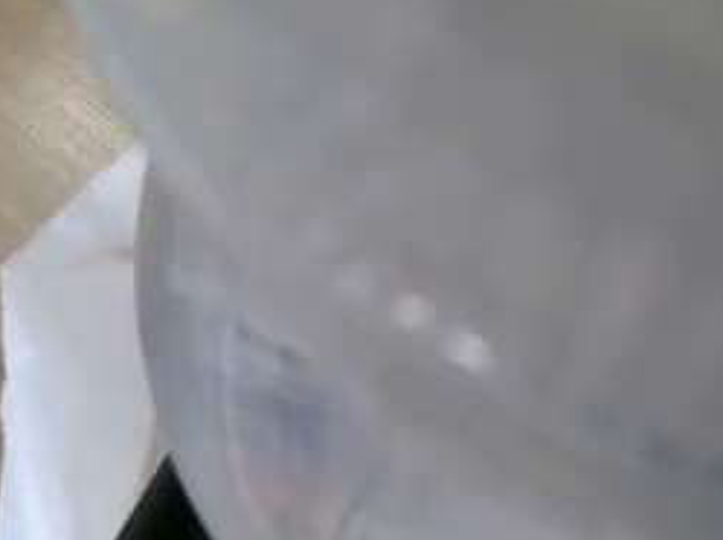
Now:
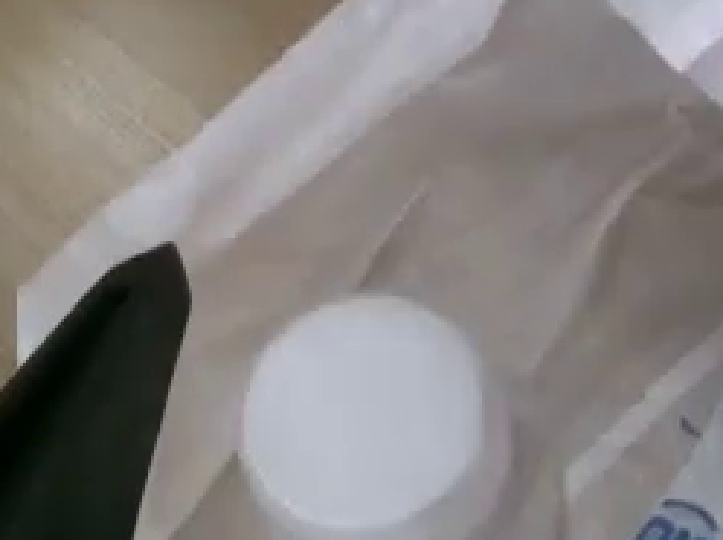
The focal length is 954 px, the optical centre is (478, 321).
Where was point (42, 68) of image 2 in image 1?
[36, 65]
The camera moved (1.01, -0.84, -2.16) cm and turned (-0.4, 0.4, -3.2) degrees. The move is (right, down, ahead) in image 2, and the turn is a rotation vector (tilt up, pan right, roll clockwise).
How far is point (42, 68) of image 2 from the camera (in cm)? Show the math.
In image 1: (36, 65)
Lens distortion: small
With the camera's turn undone = (36, 65) rotated by (0.4, -0.4, 3.2) degrees = (42, 32)
Shift in y = 32 - 68 = -36 px
Pixels from centre = 32 - 321 = -289 px
Depth = (focal length * move down - pixels from centre * move ahead) / shift = (954 * (-0.84) - (-289) * (-2.16)) / (-36) = (-801.36 - 624.24) / (-36) = -1425.6 / (-36) = 39.6 cm
